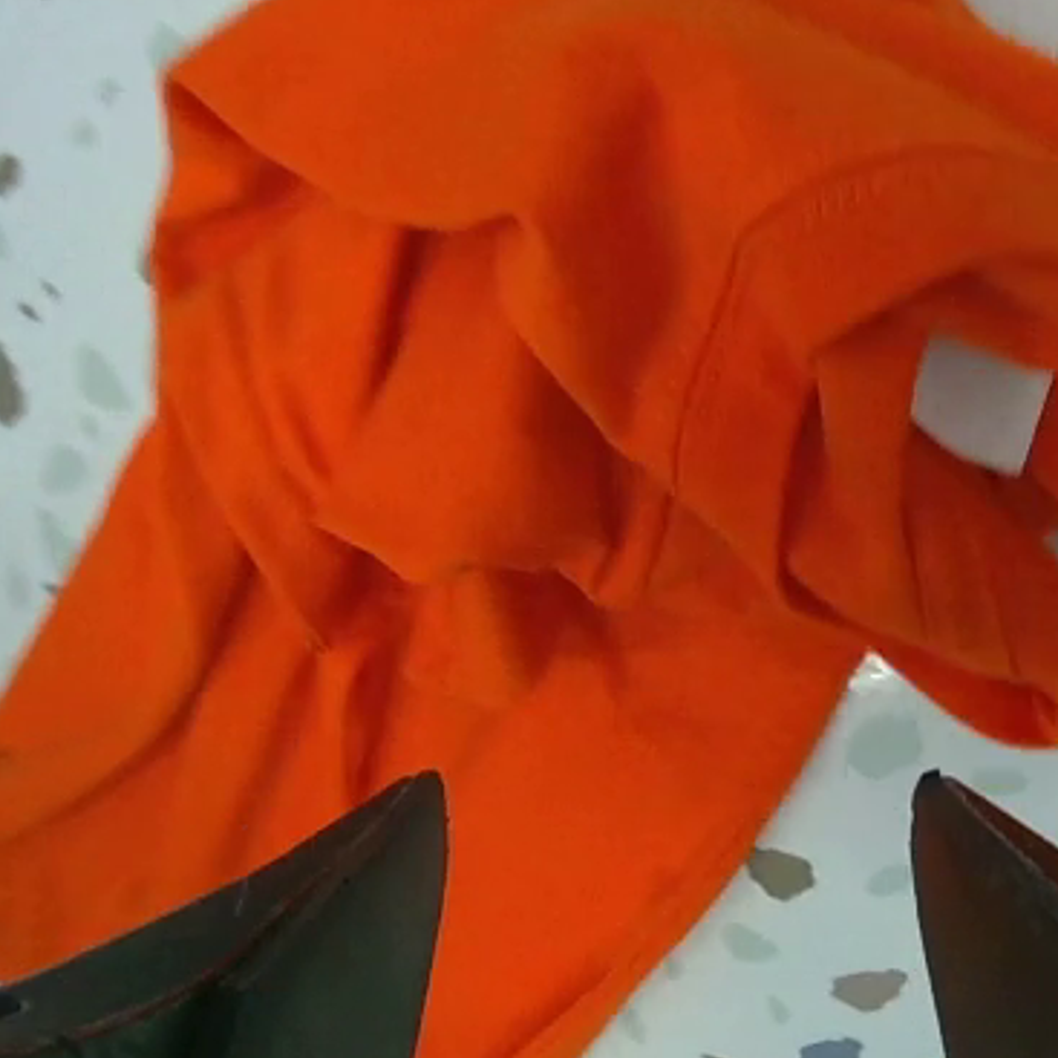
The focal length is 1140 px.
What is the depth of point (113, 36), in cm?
26.9
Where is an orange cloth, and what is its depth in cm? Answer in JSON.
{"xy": [531, 485], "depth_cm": 20.5}
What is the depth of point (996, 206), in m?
0.166
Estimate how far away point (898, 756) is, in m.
0.262
